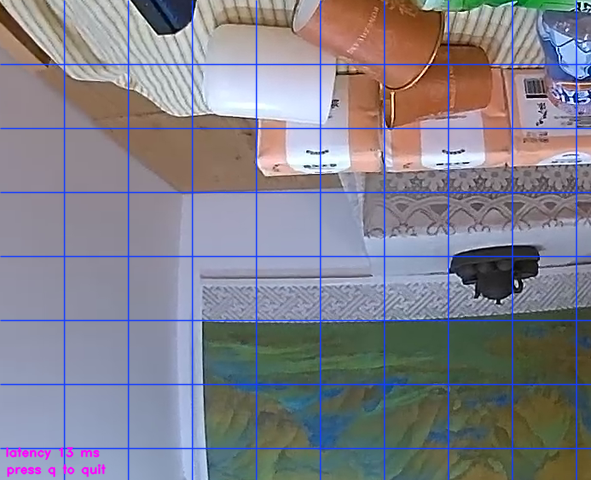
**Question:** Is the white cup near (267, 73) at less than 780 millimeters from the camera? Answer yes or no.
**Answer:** Yes.

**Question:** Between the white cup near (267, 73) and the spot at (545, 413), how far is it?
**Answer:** That's roughly 1655 millimeters.

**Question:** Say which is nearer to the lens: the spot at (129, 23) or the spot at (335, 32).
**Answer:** The spot at (335, 32), by the look of it.

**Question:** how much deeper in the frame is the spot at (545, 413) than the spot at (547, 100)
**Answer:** Around 1168 millimeters deeper.

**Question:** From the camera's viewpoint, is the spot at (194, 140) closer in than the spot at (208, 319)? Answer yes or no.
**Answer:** Yes.

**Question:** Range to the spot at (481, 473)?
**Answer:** Roughly 1587 millimeters from the viewpoint.

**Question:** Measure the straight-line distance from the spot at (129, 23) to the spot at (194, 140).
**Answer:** Just about 1082 millimeters.

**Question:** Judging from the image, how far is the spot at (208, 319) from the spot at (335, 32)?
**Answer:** The distance is about 1640 millimeters.

